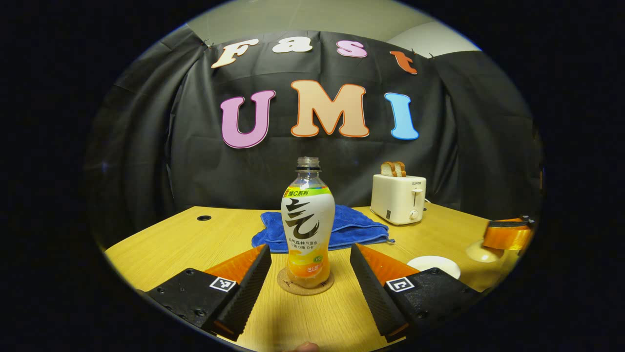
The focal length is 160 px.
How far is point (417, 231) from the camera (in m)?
0.324
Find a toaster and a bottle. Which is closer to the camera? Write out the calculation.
Toaster: pixel (398, 192), depth ≈ 38.6 cm
Bottle: pixel (306, 208), depth ≈ 13.7 cm
Compare the depths: 13.7 < 38.6
Closer: bottle
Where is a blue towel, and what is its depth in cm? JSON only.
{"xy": [357, 229], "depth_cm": 32.4}
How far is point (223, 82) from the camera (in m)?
0.567
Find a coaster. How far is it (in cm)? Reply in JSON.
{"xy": [291, 287], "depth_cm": 16.7}
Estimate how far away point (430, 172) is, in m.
0.622
